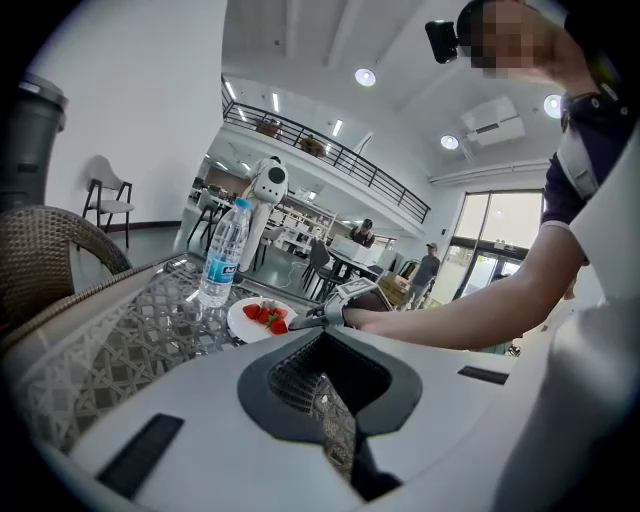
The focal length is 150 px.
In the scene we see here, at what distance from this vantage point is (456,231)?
3.659 meters

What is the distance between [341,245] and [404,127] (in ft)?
15.624

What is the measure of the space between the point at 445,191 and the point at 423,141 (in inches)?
72.62

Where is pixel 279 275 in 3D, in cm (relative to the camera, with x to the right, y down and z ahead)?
(-65.6, 32.2, 234.0)

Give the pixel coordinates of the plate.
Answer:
(248,321)

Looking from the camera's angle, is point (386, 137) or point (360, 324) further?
point (386, 137)

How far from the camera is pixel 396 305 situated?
3.360 m

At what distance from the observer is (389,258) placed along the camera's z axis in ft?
17.109

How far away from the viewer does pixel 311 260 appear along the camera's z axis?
2.096m

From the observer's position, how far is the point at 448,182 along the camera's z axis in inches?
153.05

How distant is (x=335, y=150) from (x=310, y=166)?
3.473 ft

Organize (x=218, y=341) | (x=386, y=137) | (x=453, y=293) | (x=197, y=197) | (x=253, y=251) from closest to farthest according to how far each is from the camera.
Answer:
(x=218, y=341)
(x=253, y=251)
(x=453, y=293)
(x=386, y=137)
(x=197, y=197)

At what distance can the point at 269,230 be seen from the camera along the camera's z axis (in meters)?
2.012

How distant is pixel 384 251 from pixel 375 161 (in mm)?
3303

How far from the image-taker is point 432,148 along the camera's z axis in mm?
3713

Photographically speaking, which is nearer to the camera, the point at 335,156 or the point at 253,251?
the point at 253,251

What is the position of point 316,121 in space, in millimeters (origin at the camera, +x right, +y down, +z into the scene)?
(-171, -5190, 4735)

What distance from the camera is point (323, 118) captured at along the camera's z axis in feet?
14.624
